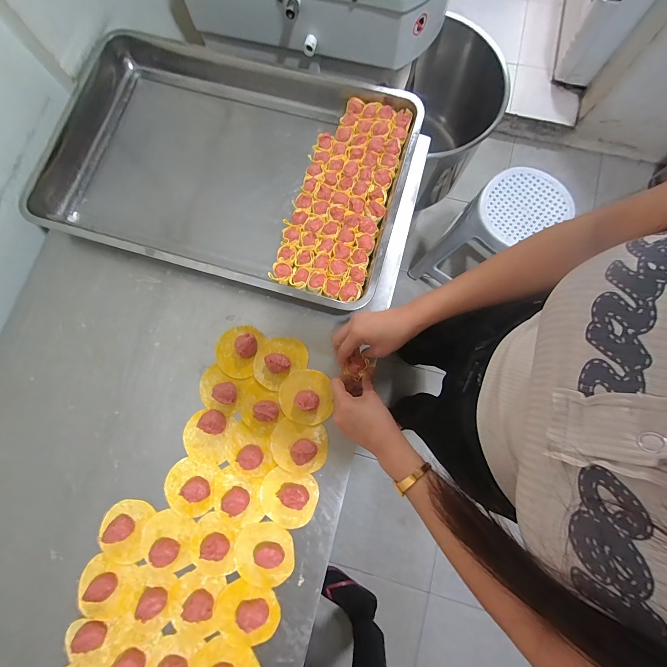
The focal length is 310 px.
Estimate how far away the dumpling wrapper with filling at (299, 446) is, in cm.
45.1
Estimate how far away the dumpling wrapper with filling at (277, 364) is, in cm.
47.6
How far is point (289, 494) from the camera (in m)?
0.431
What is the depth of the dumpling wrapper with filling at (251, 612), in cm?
41.7
